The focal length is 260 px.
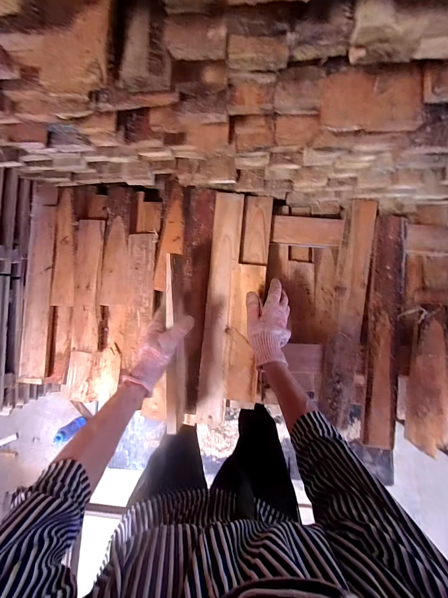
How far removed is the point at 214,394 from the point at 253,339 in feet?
0.572

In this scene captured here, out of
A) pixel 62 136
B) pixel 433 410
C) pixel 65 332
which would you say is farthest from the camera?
pixel 65 332

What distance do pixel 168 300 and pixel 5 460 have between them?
2.496 meters

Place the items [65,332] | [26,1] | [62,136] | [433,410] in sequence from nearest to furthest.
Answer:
[26,1] → [62,136] → [433,410] → [65,332]

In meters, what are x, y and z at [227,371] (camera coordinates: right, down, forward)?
(0.008, 0.156, 0.572)

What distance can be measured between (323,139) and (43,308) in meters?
0.674

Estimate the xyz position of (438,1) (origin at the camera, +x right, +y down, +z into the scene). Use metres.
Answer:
(0.195, -0.271, 0.229)

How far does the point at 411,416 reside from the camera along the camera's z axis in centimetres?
55.3

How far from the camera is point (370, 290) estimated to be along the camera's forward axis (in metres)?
0.589

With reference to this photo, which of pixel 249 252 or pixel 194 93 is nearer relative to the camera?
pixel 194 93

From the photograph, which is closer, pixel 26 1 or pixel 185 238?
pixel 26 1

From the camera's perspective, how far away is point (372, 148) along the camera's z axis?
1.394ft

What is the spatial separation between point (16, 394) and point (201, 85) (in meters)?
1.207

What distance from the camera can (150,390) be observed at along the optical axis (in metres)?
0.437

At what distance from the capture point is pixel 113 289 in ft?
1.959

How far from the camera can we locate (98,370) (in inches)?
24.04

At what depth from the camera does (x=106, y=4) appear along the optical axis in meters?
0.257

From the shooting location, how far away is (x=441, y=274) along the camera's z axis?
24.68 inches

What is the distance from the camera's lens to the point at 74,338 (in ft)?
1.954

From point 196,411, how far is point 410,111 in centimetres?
61.7

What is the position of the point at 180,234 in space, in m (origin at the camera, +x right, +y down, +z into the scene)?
(-0.102, -0.150, 0.597)

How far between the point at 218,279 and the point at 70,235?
37.5cm

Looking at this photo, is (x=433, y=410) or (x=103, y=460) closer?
(x=103, y=460)
